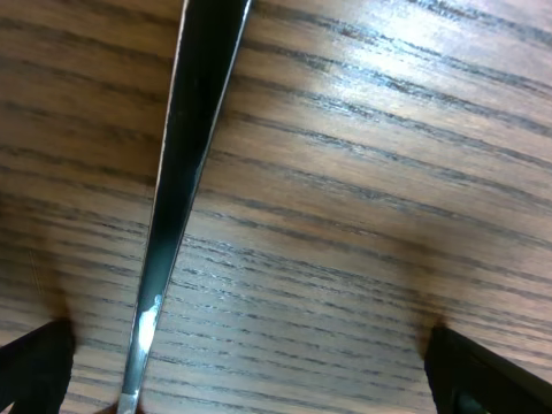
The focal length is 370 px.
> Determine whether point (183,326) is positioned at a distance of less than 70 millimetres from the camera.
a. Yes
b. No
b.
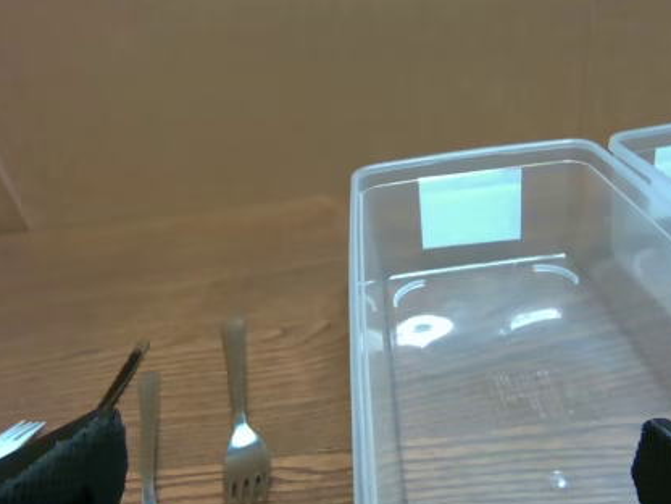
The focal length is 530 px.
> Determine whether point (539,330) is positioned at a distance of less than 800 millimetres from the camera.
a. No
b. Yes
b.
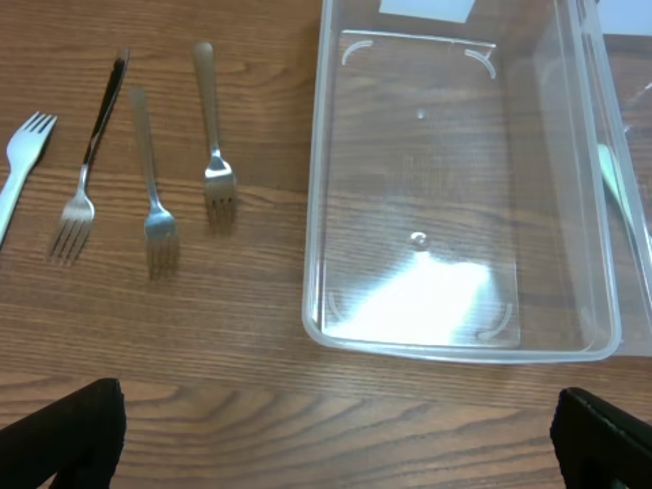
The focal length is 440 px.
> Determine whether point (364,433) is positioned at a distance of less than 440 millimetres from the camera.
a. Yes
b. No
a.
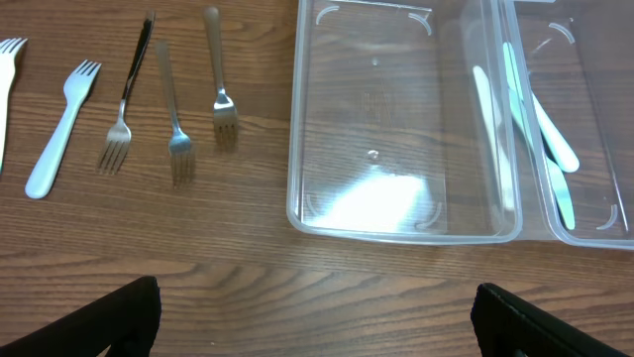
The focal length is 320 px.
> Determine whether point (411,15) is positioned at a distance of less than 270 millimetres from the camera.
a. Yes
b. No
b.
